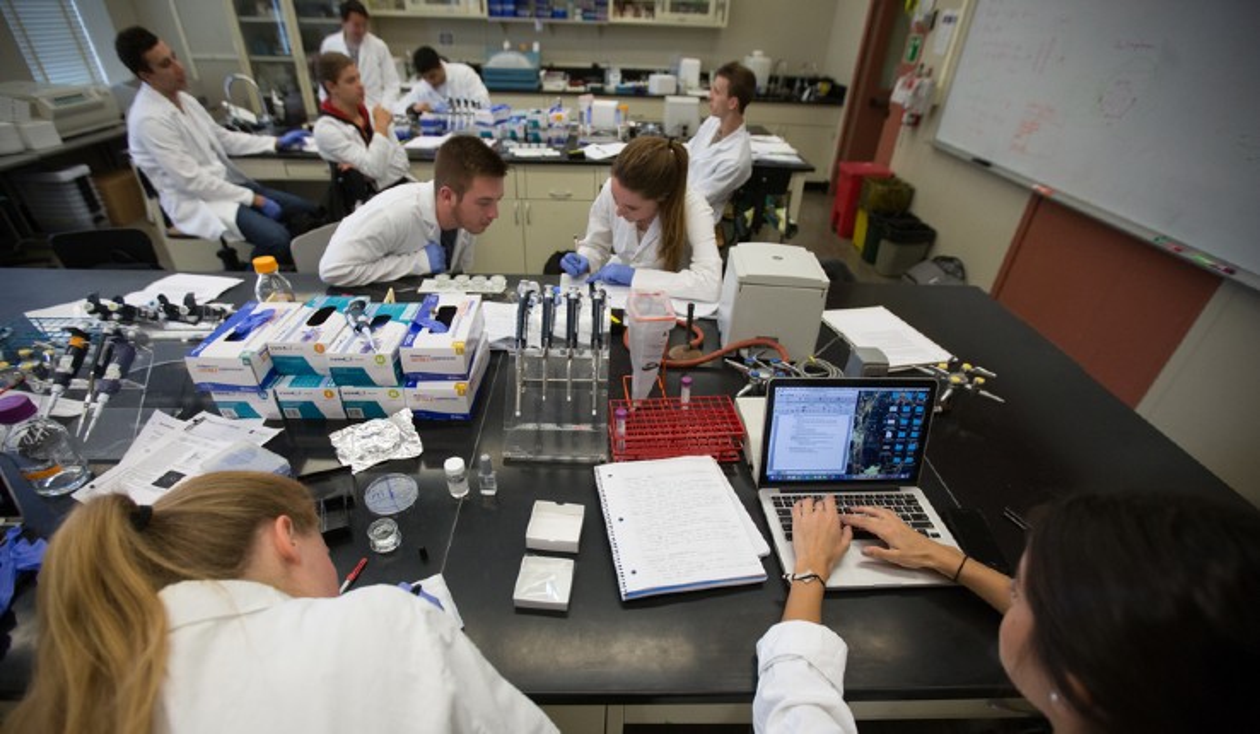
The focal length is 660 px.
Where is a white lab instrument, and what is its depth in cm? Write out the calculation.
Position in the image: (772, 296)
Edge pixels: (728, 262), (816, 332)
Size in pixels = √((816 - 728)² + (332 - 262)²) = 112 px
Actual size ≈ 25.0 cm
Distance = focal length · actual size / size in pixels = 660 · 25.0 / 112 = 147.3 cm
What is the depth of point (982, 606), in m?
0.979
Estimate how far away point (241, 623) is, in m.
0.655
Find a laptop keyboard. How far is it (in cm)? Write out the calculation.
Position in the image: (863, 500)
Edge pixels: (775, 506), (926, 512)
Size in pixels = √((926 - 775)² + (512 - 506)²) = 151 px
Actual size ≈ 25.0 cm
Distance = focal length · actual size / size in pixels = 660 · 25.0 / 151 = 109.3 cm
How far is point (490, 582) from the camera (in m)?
0.981
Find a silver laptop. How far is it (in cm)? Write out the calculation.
Position in the image: (849, 463)
Edge pixels: (813, 379), (900, 586)
Size in pixels = √((900 - 813)² + (586 - 379)²) = 225 px
Actual size ≈ 36.7 cm
Distance = focal length · actual size / size in pixels = 660 · 36.7 / 225 = 107.7 cm
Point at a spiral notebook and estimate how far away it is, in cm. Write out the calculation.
Position in the image: (676, 528)
Edge pixels: (596, 483), (764, 572)
Size in pixels = √((764 - 596)² + (572 - 483)²) = 190 px
Actual size ≈ 30.0 cm
Distance = focal length · actual size / size in pixels = 660 · 30.0 / 190 = 104.2 cm
